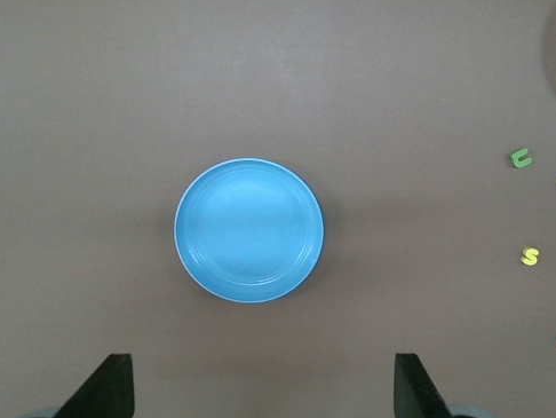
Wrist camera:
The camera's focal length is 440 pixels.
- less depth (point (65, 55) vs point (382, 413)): point (65, 55)
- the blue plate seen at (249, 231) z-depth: 61 centimeters
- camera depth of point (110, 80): 58 centimeters
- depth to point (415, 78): 58 centimeters
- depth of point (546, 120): 59 centimeters
